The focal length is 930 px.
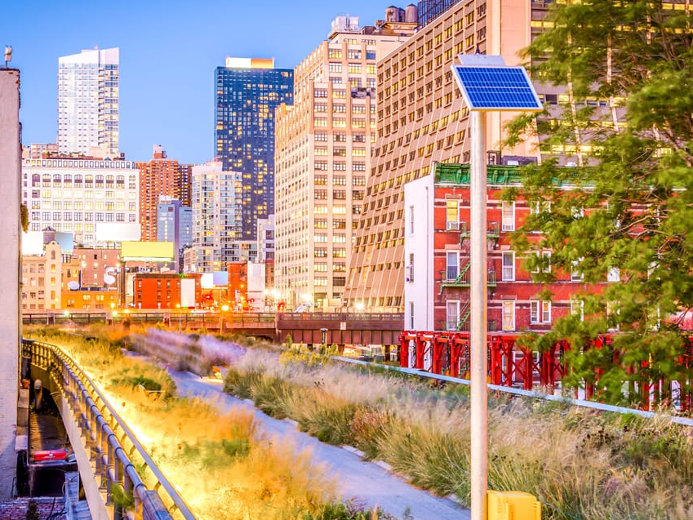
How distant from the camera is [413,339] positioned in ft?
126

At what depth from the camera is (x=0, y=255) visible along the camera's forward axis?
3308 centimetres

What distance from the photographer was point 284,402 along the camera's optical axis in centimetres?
2042

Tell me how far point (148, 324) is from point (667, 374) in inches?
2631

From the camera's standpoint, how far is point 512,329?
6276 centimetres

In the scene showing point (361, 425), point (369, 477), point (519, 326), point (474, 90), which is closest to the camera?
point (474, 90)

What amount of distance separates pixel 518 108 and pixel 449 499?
21.1 ft

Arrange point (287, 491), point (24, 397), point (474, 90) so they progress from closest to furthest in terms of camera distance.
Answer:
point (474, 90) < point (287, 491) < point (24, 397)

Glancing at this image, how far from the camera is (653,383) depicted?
18.9 metres

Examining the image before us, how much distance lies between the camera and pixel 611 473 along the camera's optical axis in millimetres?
10723

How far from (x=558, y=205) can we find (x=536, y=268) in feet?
4.74

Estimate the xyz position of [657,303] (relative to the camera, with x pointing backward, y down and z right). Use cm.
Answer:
(-1716, 80, 573)

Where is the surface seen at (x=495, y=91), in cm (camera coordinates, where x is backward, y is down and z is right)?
(-704, -128, 112)

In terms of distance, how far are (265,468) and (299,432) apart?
303 inches

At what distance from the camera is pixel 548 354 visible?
3369 cm

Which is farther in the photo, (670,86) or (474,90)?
(670,86)

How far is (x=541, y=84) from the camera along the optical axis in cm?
2241

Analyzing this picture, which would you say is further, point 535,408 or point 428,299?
point 428,299

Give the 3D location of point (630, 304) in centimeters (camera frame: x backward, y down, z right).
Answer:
(-1679, 81, 512)

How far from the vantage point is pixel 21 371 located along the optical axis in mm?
42504

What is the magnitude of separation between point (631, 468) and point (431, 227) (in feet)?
170

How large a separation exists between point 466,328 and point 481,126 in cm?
5710

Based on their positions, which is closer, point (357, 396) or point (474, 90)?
point (474, 90)
